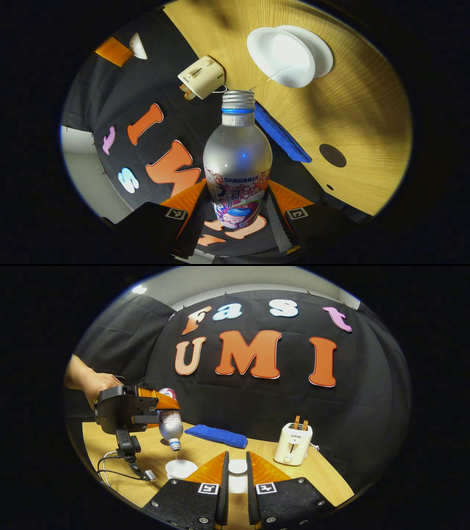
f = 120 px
Need to know the nearer one: the point at (190, 150) or the round dark coaster at (332, 155). The round dark coaster at (332, 155)
How far from the camera would you say the point at (326, 160) is? 10.9 inches
does the point at (201, 76) sit closer to the lens than the point at (214, 173) does
True or false? False
What's the depth to the point at (138, 100)? 18.3 inches
Could you estimate how far the point at (249, 103) is from the camera? 3.6 inches
Distance, the round dark coaster at (332, 155) to the point at (326, 160)? 2.4 inches
Depth of the point at (136, 152) from the viewer? 21.2 inches
